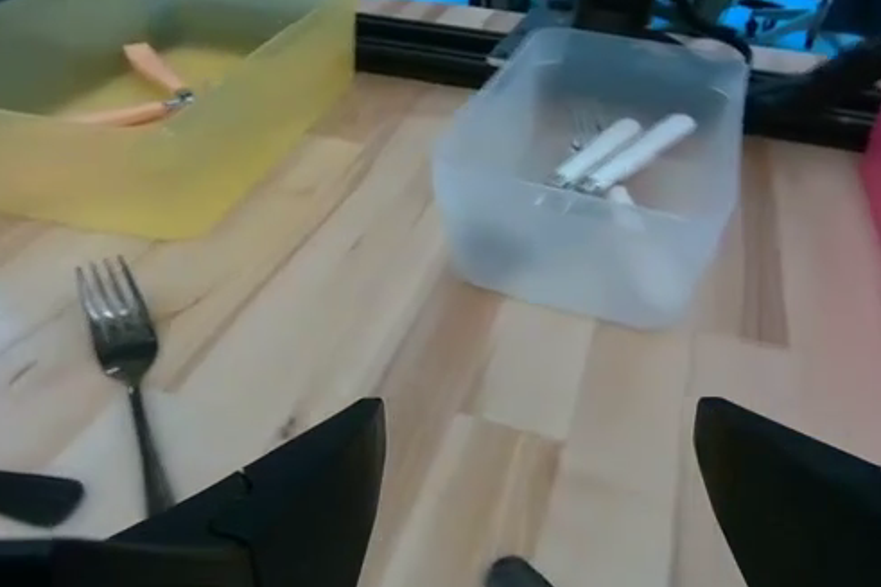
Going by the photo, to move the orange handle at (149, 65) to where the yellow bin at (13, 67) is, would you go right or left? Left.
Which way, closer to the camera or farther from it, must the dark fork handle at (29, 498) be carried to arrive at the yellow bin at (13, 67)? Farther.
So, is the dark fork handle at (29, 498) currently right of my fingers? No.
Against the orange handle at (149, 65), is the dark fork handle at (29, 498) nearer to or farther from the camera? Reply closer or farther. Closer.
